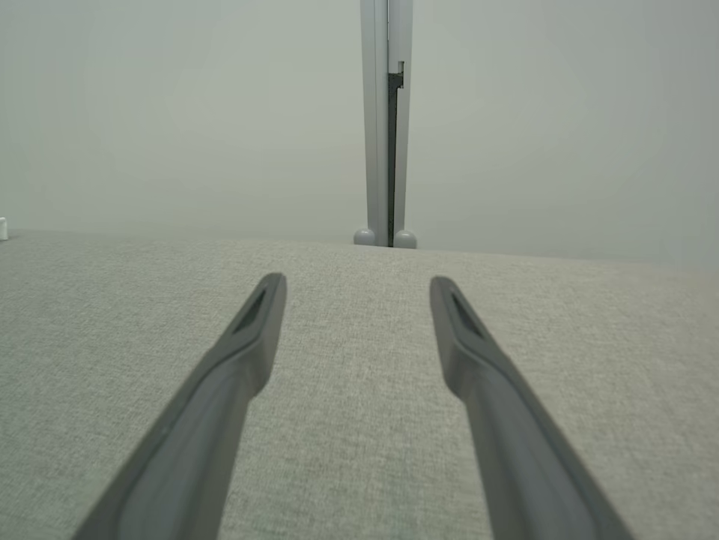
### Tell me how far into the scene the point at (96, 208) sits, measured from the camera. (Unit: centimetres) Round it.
about 74 cm

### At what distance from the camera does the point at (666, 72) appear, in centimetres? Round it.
about 43 cm

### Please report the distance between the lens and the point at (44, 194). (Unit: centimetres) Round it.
about 75 cm

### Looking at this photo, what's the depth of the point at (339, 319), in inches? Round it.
about 9 in

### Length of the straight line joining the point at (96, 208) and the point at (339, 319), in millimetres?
about 742 mm

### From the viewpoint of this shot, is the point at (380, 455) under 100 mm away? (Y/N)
N

